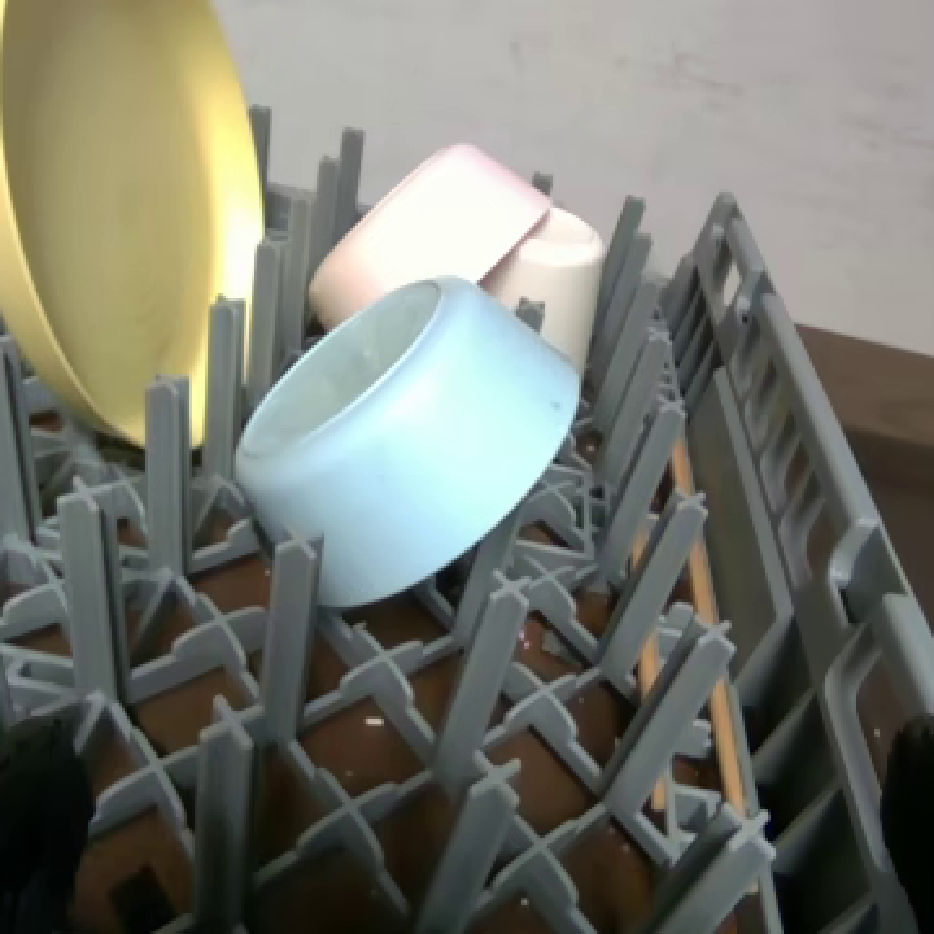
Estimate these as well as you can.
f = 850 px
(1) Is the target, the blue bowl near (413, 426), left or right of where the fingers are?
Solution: left
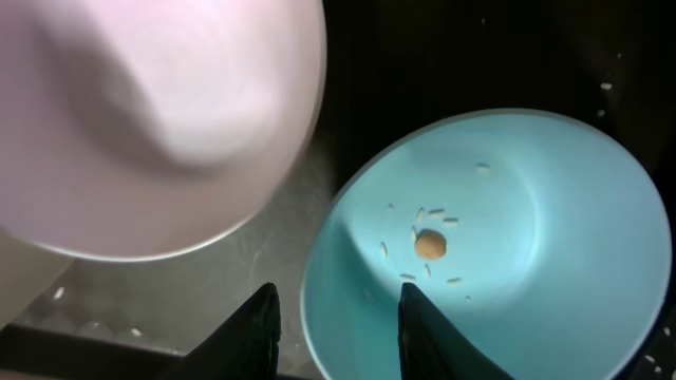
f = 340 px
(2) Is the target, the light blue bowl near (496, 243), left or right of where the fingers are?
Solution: right
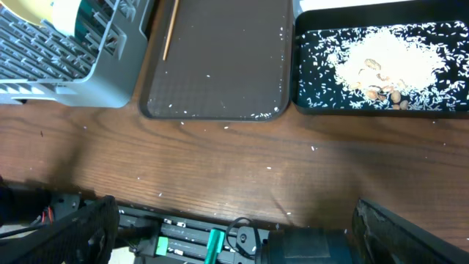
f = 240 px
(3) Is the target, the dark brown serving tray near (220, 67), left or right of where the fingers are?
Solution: left
